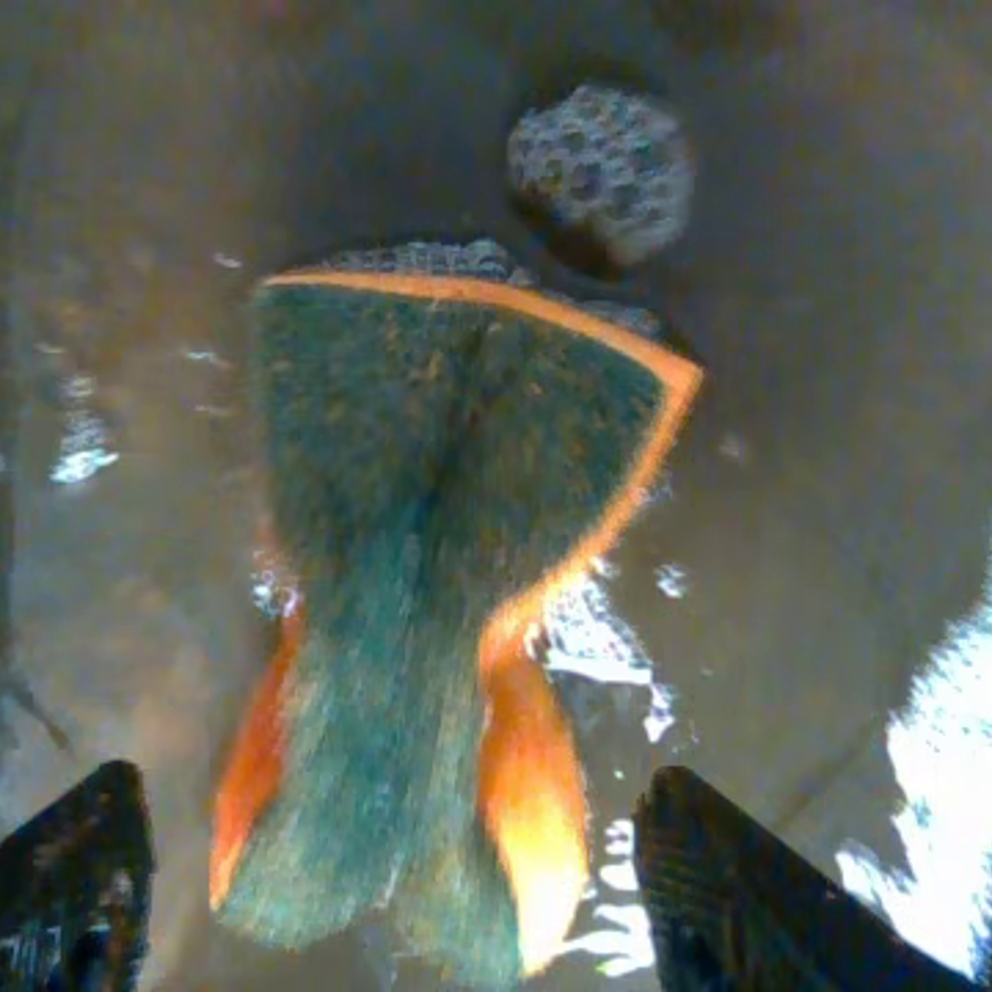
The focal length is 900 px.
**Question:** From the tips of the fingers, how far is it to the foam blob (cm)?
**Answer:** 8.9 centimeters

